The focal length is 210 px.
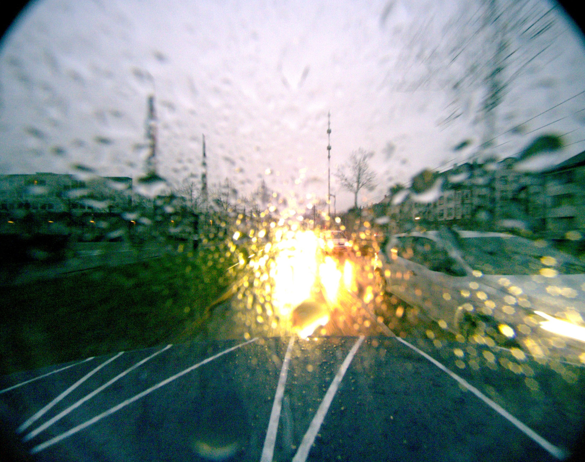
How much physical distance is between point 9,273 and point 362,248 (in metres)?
19.1

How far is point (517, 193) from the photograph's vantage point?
45.4 metres

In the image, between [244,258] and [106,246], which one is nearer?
[244,258]

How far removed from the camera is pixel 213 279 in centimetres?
655

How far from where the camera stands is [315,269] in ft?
29.8

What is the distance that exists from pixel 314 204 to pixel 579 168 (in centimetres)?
3820

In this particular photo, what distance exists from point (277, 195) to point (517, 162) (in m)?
53.2

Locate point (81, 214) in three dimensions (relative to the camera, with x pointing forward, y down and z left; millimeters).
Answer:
(39846, -3569, 41244)

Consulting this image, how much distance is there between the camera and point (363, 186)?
61.3 ft

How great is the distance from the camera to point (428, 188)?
56.9 m

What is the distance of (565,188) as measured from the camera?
28447 millimetres

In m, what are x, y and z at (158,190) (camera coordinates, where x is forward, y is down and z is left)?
(39.67, -8.23, 26.06)

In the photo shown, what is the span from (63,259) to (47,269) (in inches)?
109

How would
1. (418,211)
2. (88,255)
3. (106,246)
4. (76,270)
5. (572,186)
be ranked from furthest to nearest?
(418,211) > (572,186) > (106,246) > (88,255) > (76,270)

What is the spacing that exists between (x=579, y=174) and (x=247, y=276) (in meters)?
44.8

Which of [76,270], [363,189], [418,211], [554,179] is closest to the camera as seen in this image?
[76,270]

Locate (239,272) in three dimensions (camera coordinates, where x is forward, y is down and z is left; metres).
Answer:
(7.96, 1.52, 2.09)

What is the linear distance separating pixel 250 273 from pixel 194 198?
131 feet

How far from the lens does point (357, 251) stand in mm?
14559

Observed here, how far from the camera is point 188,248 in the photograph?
20271mm

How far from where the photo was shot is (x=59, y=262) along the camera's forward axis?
10.5m

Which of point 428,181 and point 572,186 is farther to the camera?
point 428,181

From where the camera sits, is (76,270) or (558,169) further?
(558,169)
